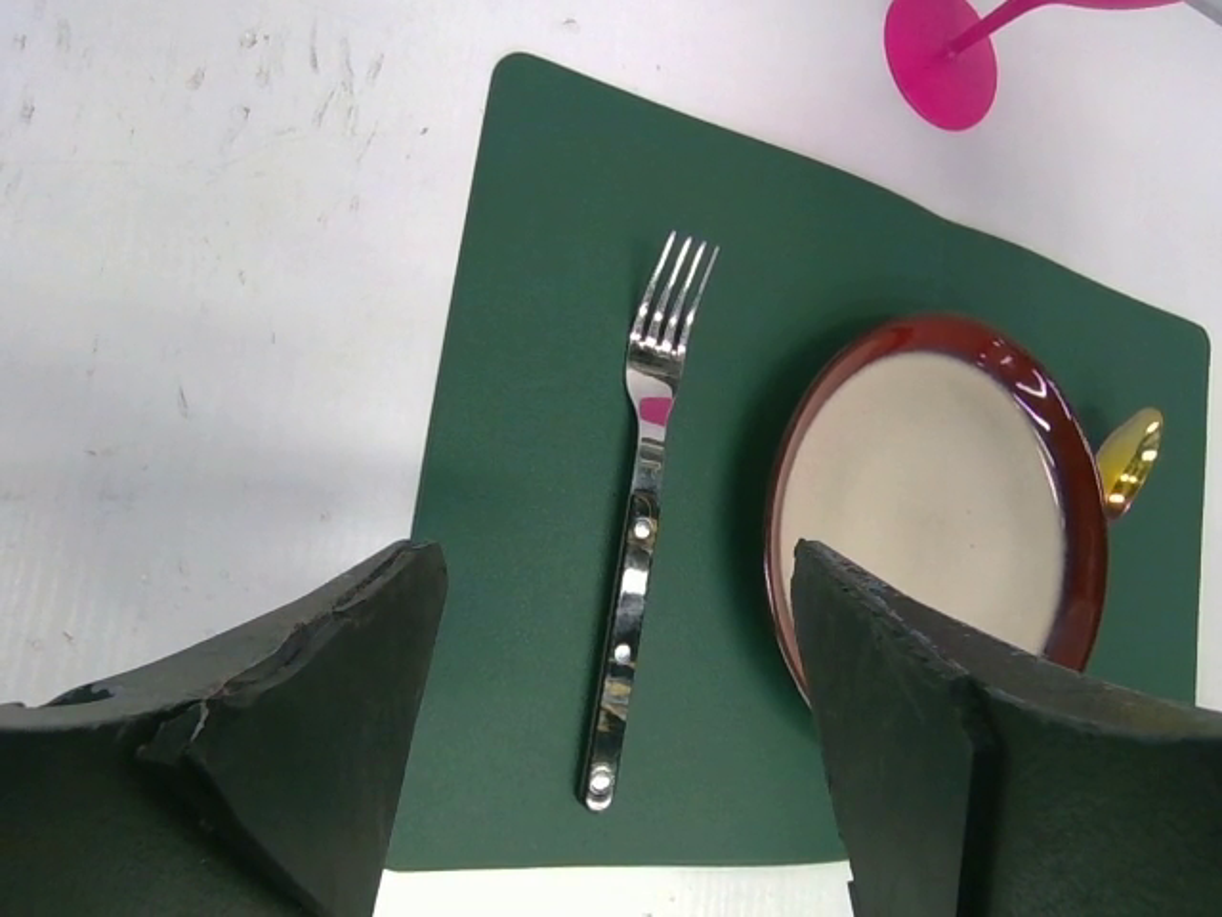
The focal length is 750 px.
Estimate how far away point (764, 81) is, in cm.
32.6
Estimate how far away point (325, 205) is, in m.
0.250
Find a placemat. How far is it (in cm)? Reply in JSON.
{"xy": [587, 172], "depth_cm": 28.8}
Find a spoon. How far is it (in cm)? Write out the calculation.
Position in the image: (1127, 457)
Opposite edges: (1103, 502), (1150, 408)
Size in the image = √((1150 - 1103)² + (502 - 408)²) = 105 px
Actual size ≈ 5.3 cm
Distance from the camera = focal length · actual size / size in the image = 750 · 5.3 / 105 = 37.9 cm
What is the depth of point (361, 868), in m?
0.106
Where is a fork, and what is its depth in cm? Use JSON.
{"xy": [663, 319], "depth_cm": 29.4}
